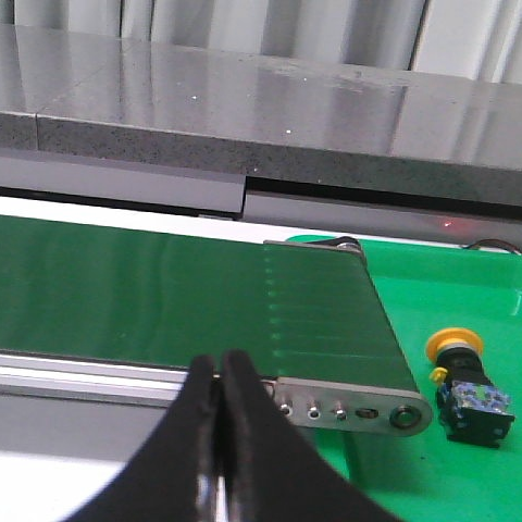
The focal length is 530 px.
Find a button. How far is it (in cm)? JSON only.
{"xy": [463, 375], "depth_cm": 35.3}
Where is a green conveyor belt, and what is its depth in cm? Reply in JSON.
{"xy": [122, 288], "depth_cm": 33.3}
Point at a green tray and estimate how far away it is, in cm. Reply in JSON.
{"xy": [512, 326], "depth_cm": 46.3}
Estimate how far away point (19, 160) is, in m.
0.576
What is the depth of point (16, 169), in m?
0.582
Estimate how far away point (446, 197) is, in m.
0.568
